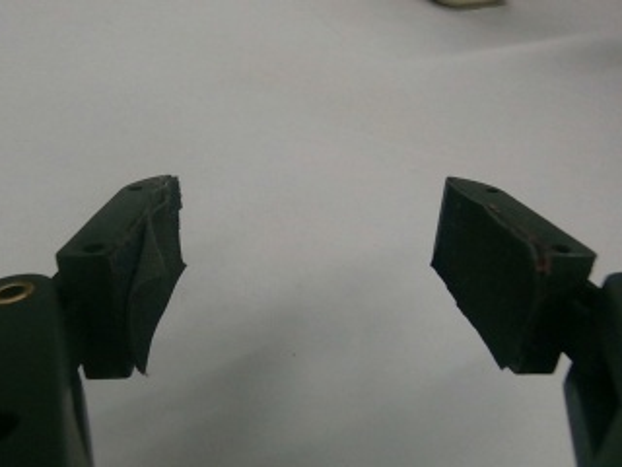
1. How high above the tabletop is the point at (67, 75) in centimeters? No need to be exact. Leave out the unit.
0
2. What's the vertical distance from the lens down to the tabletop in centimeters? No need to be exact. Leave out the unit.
12
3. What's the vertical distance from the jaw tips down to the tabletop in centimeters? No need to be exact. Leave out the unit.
4
